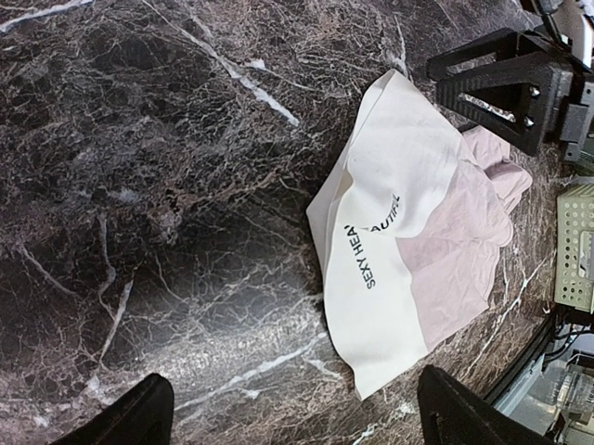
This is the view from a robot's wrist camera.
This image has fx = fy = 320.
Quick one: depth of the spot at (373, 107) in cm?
about 19.4 centimeters
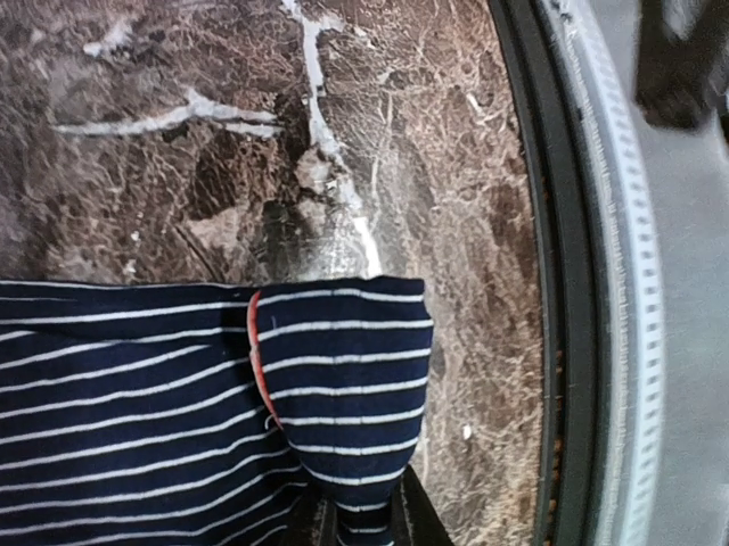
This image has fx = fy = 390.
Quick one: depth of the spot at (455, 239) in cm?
about 13.7 centimeters
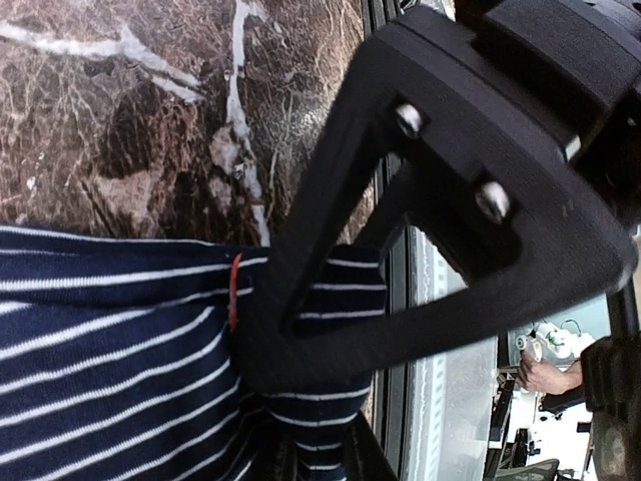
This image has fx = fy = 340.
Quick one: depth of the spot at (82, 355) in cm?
about 5.6 centimeters
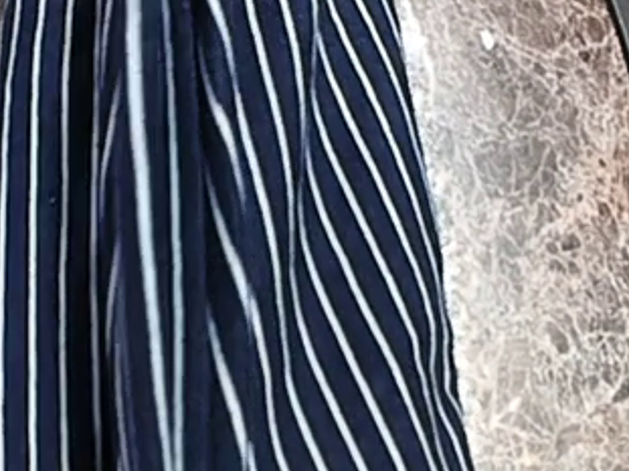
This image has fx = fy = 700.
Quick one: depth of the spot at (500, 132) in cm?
about 16.5 centimeters
